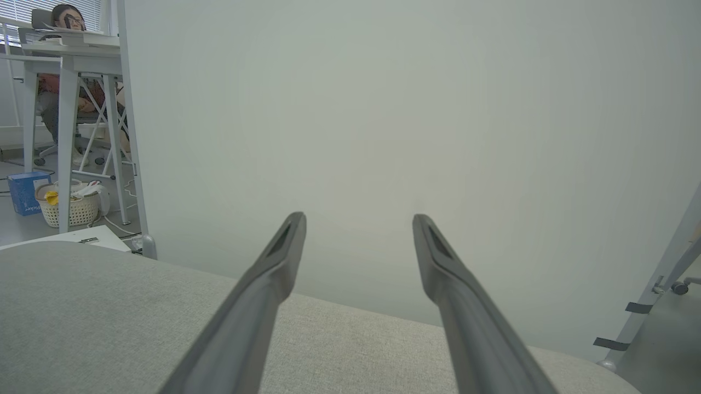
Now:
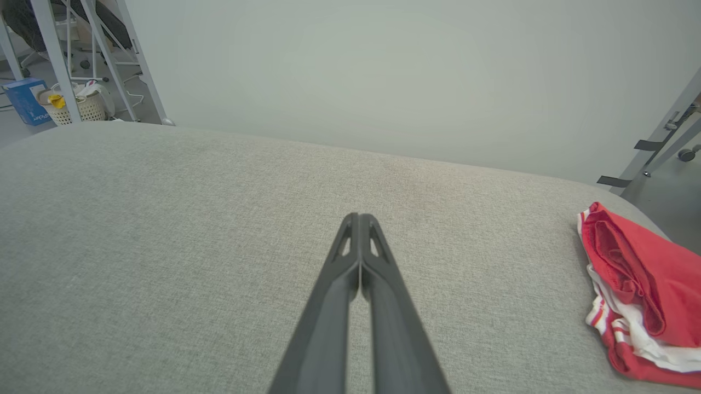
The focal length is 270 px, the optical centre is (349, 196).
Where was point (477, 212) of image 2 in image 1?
out of view
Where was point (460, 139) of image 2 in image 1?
hidden
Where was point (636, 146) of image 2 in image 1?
[627, 309]
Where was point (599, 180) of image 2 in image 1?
[595, 342]
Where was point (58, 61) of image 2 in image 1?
[64, 161]
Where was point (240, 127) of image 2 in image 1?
[214, 257]
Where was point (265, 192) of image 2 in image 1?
hidden
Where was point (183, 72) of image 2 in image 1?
[169, 201]
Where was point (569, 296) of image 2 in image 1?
out of view
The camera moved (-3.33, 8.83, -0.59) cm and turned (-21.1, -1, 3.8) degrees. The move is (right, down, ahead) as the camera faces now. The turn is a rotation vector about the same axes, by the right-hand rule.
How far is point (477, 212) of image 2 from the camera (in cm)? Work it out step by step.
Same point in image 1: out of view, so can't triangulate
Depth by eye ~ 31.4 cm
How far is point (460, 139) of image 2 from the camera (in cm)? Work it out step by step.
Same point in image 1: hidden, so can't triangulate
Depth by eye ~ 54.5 cm
